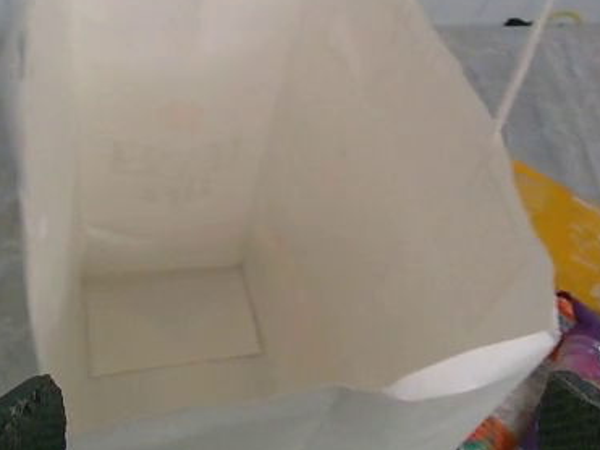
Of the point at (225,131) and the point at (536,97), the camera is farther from the point at (536,97).
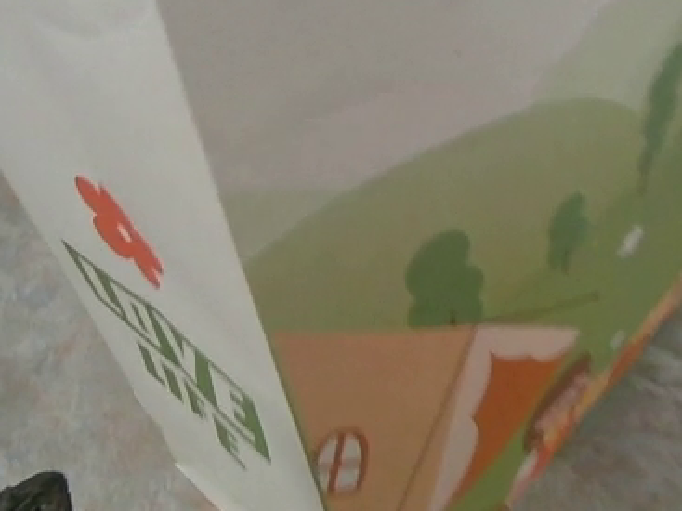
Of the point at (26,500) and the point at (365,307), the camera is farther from the point at (365,307).
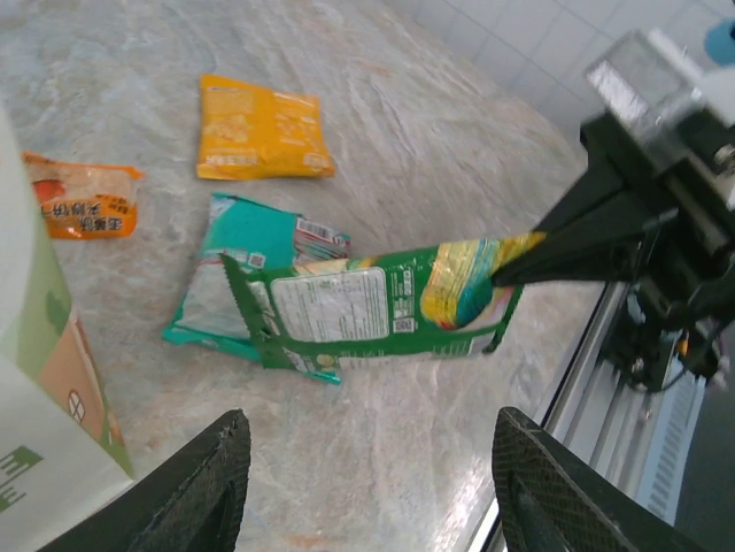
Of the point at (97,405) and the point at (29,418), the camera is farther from the point at (97,405).
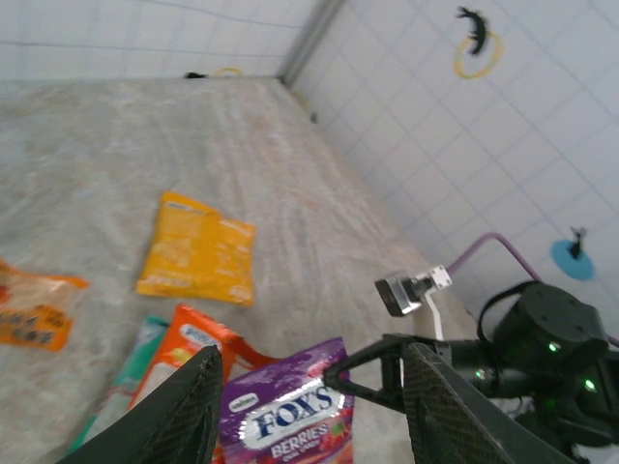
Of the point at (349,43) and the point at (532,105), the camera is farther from the point at (349,43).
